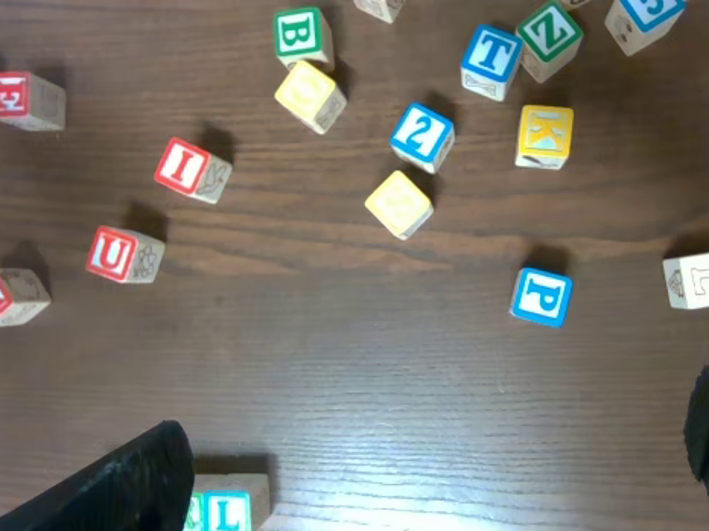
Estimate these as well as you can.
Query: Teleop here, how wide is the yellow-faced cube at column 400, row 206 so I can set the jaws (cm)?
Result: 3.4 cm or so.
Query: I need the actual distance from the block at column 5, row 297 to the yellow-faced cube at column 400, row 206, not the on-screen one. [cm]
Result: My estimate is 27.1 cm.
